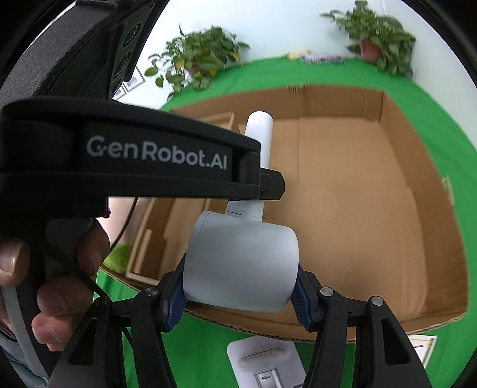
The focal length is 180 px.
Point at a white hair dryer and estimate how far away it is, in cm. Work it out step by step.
Pixel: (241, 263)
Endpoints: (188, 246), (298, 261)
Size in pixels = √((298 - 188)² + (261 - 246)²) = 111 px
Real size ≈ 5.9 cm
Distance from the camera = focal length · real size / size in pixels = 180 · 5.9 / 111 = 9.6 cm
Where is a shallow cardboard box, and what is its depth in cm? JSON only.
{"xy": [365, 202], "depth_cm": 19.7}
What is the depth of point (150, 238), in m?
0.215
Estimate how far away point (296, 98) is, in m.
0.297
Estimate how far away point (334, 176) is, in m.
0.233
